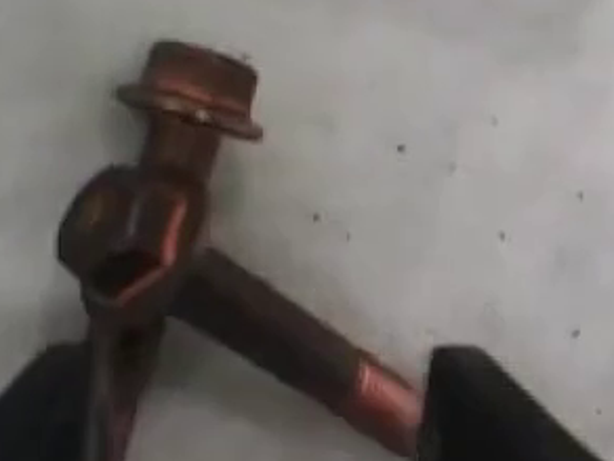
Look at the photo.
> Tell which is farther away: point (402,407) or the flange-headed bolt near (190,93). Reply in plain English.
Point (402,407) is farther.
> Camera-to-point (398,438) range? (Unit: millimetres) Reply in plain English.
Depth: 161 millimeters.
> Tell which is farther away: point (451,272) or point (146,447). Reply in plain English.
Point (451,272) sits farther back.
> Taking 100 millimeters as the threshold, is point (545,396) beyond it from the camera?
yes
